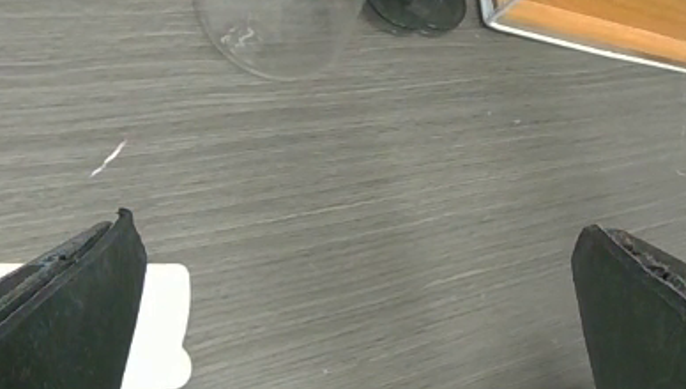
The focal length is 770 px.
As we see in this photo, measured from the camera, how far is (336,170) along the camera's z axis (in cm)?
42.3

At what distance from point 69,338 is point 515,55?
0.44m

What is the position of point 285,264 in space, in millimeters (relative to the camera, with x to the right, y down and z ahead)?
(-28, 35, 393)

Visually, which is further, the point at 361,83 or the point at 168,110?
the point at 361,83

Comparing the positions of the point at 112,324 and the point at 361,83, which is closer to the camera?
the point at 112,324

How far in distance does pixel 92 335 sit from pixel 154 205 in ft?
0.84

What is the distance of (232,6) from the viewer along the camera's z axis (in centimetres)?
40.5

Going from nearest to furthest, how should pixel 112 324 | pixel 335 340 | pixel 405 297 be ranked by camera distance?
1. pixel 112 324
2. pixel 335 340
3. pixel 405 297

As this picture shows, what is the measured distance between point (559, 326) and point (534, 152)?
0.11 meters

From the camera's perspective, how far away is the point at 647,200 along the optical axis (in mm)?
517

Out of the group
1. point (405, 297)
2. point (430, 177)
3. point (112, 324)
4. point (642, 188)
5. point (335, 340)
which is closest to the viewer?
point (112, 324)

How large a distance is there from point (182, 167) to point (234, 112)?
0.04 metres

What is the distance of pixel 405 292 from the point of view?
0.42 m

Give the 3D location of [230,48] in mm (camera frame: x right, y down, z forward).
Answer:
(-61, -80, 417)

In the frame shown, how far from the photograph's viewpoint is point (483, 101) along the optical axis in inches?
19.12

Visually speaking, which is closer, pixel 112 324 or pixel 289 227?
pixel 112 324

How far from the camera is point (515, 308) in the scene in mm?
441

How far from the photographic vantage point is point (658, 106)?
21.90 inches

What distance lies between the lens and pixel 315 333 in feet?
1.27

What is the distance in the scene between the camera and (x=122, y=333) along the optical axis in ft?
0.46

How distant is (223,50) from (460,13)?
0.17 metres

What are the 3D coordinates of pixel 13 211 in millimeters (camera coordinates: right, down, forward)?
(-146, 7, 348)

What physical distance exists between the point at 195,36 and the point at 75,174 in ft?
0.34
